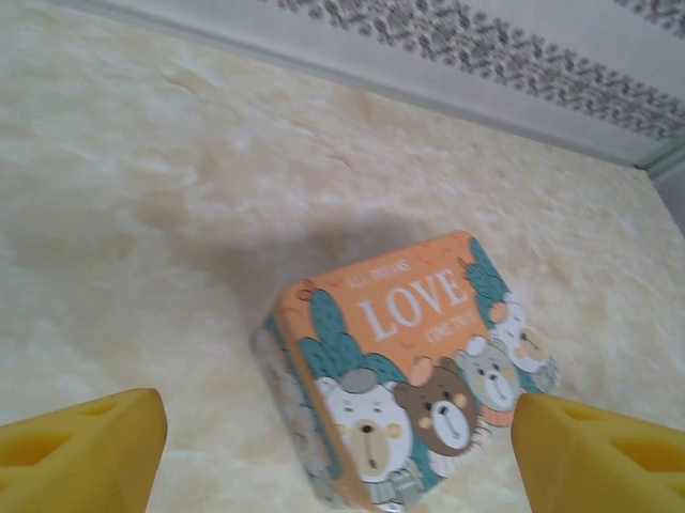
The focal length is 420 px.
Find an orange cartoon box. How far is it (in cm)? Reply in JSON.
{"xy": [398, 357], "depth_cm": 24.4}
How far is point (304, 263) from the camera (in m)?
0.338
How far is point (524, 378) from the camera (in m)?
0.276
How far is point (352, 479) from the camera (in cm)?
21.0
